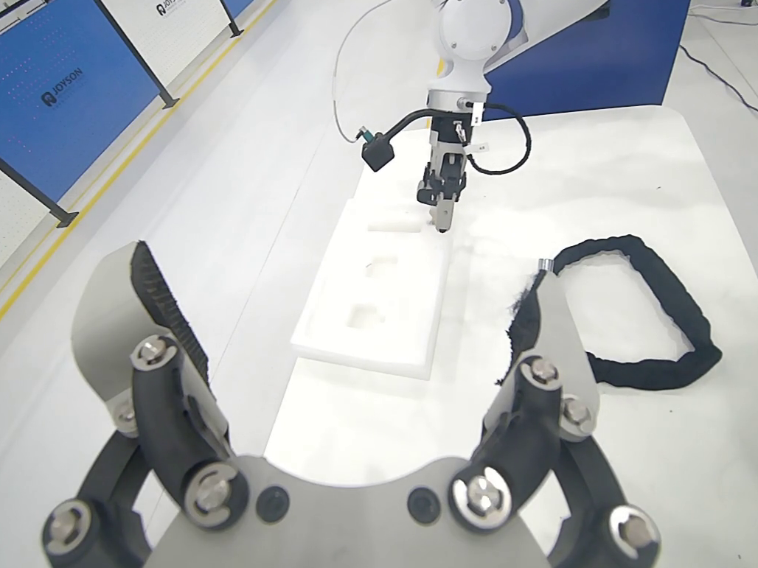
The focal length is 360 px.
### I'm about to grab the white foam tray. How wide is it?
8.0 in

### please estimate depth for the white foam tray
21.0 in

